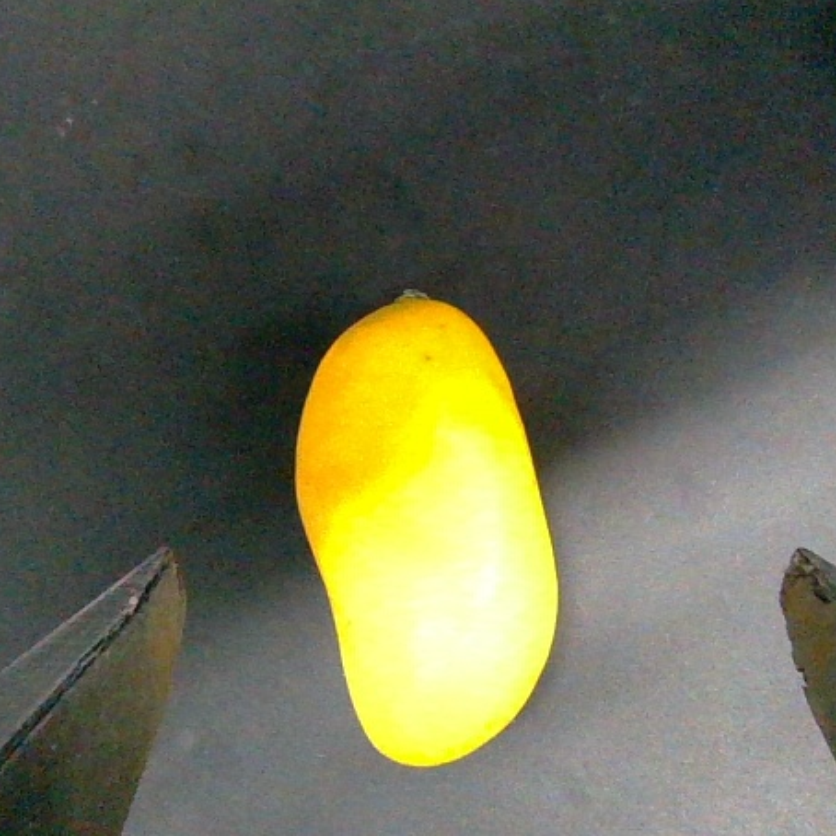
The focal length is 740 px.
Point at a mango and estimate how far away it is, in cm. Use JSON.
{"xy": [417, 477], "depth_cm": 17.0}
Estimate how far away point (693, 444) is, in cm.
20.8
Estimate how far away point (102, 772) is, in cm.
7.9
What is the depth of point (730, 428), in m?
0.207
